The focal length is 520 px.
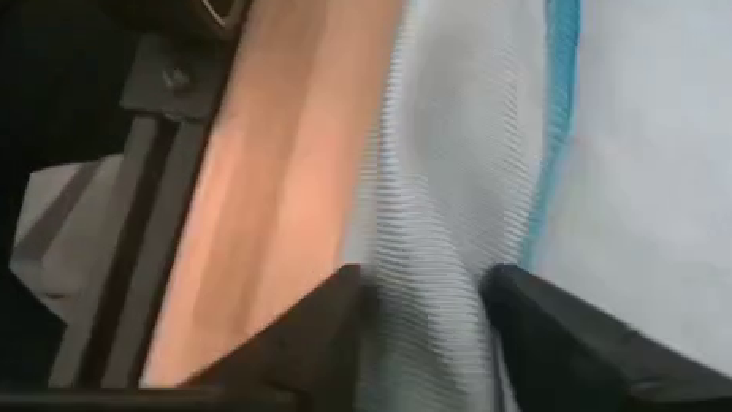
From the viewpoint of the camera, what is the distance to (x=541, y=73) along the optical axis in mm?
121

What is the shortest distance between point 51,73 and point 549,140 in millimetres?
401

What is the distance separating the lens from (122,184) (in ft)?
0.430

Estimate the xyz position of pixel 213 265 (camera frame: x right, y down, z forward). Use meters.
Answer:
(-0.036, 0.014, 0.124)

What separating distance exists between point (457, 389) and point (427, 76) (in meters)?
0.066

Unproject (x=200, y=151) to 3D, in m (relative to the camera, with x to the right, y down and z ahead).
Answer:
(-0.042, -0.014, 0.132)

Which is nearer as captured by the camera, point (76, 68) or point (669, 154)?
point (669, 154)

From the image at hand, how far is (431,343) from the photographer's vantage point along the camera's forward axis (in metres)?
0.099

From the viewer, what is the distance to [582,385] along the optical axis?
0.069 metres

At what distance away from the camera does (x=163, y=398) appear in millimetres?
35

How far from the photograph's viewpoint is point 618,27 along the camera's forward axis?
0.130 m

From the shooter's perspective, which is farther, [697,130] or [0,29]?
[0,29]

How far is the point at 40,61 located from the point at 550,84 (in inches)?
15.81

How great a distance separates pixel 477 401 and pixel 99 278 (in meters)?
0.092

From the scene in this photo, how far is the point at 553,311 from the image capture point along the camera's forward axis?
81 millimetres

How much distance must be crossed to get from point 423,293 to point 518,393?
0.024 m

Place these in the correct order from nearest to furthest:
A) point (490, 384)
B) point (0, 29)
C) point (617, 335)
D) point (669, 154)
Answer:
point (617, 335) → point (490, 384) → point (669, 154) → point (0, 29)

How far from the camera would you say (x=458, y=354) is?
0.318ft

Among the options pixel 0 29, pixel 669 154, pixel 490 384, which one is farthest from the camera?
pixel 0 29

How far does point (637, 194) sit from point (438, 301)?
58 mm

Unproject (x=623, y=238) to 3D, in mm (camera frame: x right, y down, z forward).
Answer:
(59, 7, 116)

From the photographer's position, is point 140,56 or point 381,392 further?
point 140,56

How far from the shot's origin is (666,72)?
0.126m
